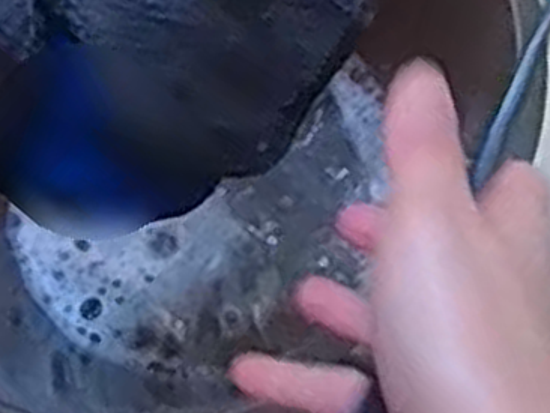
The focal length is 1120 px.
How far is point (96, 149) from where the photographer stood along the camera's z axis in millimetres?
343

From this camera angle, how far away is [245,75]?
13.72 inches

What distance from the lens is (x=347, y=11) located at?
35.6cm

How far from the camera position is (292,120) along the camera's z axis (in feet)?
1.196

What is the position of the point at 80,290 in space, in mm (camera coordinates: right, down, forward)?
(-100, 43, 577)

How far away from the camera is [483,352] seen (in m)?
0.237

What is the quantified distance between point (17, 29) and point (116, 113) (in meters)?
0.041

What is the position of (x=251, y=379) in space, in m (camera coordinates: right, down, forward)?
(-0.007, 0.052, 0.344)

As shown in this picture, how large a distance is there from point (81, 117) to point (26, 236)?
0.253m

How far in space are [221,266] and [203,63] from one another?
0.243 metres

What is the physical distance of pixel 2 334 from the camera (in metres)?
0.570

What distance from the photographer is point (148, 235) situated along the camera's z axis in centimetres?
57.9

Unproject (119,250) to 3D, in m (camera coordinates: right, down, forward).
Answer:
(-0.080, 0.022, 0.578)

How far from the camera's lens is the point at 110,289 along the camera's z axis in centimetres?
57.7

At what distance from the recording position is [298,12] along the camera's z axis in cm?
34.8
